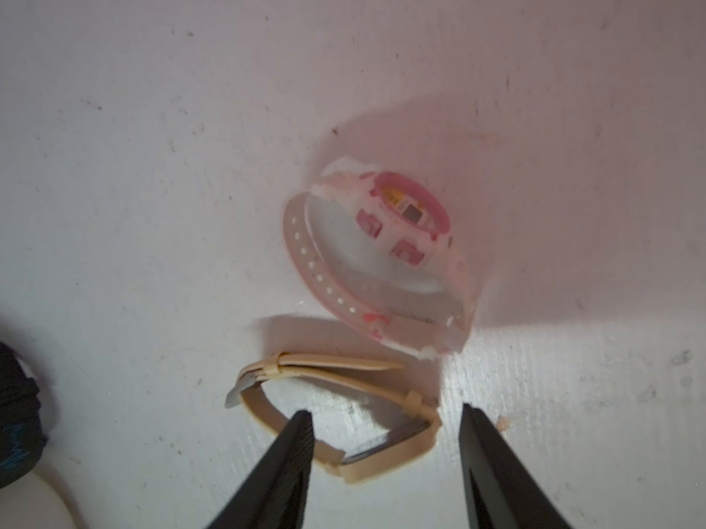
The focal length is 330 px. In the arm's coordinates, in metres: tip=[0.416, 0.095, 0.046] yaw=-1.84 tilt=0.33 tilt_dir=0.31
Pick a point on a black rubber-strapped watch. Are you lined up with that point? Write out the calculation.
Black rubber-strapped watch: pixel (14, 437)
Going straight down, the gripper lands at: (411, 362)
Offset right in the image ≈ -0.184 m
Offset up in the image ≈ -0.047 m
Image right, in the arm's axes = (cos(yaw), sin(yaw)) = (cos(-1.84), sin(-1.84)) = (-0.266, -0.964)
Image up, in the arm's axes = (-sin(yaw), cos(yaw)) = (0.964, -0.266)
Move = offset right * image right + offset up * image up = -0.184 * (-0.266, -0.964) + (-0.047) * (0.964, -0.266) = (0.004, 0.190) m
New position = tip + move = (0.416, 0.095) + (0.004, 0.190) = (0.420, 0.285) m
Distance to move = sqrt(0.004^2 + 0.190^2) = 0.190 m
Lined up (within 0.02 m)? 0.190 >= 0.02, so no
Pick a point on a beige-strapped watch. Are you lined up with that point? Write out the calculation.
Beige-strapped watch: pixel (408, 441)
Going straight down, the gripper lands at: (411, 362)
Offset right in the image ≈ 0.001 m
Offset up in the image ≈ -0.025 m
Image right, in the arm's axes = (cos(yaw), sin(yaw)) = (cos(-1.84), sin(-1.84)) = (-0.266, -0.964)
Image up, in the arm's axes = (-sin(yaw), cos(yaw)) = (0.964, -0.266)
Move = offset right * image right + offset up * image up = 0.001 * (-0.266, -0.964) + (-0.025) * (0.964, -0.266) = (-0.024, 0.006) m
New position = tip + move = (0.416, 0.095) + (-0.024, 0.006) = (0.392, 0.101) m
Distance to move = sqrt((-0.024)^2 + 0.006^2) = 0.025 m
Lined up (within 0.02 m)? 0.025 >= 0.02, so no
